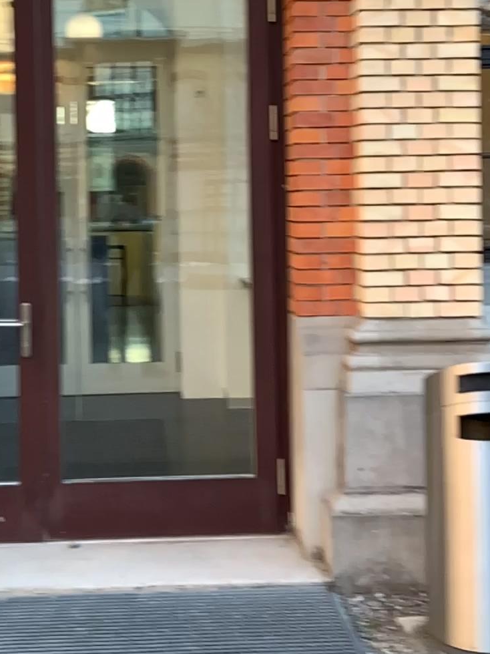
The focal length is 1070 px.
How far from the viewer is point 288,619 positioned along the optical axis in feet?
13.6

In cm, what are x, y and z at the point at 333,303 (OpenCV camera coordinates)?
(39, -10, 475)

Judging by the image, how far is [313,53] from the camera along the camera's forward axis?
4649 mm

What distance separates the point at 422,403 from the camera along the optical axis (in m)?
4.58

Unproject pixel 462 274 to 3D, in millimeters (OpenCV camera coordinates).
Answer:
(935, -232, 4663)

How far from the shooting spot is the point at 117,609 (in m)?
4.23

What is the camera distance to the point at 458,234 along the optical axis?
182 inches

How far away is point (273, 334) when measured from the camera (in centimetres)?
502

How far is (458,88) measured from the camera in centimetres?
456

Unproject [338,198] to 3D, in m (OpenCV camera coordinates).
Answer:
(0.41, -0.56, 4.67)

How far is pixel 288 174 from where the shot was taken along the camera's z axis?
483 cm

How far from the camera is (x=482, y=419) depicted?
4051 millimetres
